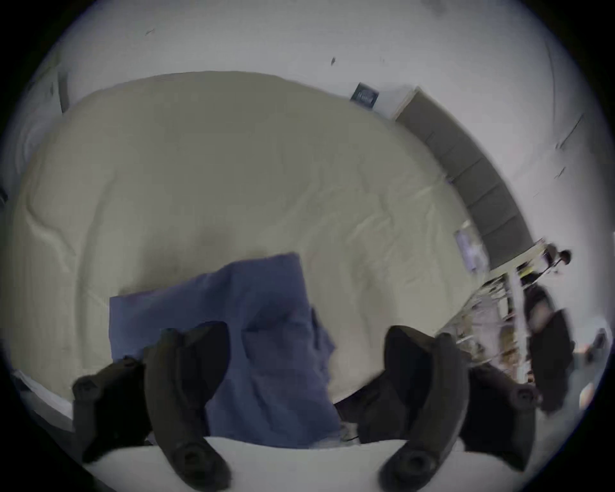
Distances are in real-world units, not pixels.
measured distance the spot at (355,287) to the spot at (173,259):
0.248 metres.
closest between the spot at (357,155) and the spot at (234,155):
The spot at (234,155).
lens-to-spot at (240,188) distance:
0.247 metres.
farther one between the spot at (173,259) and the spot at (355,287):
The spot at (355,287).
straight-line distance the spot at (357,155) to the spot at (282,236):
0.348 metres.
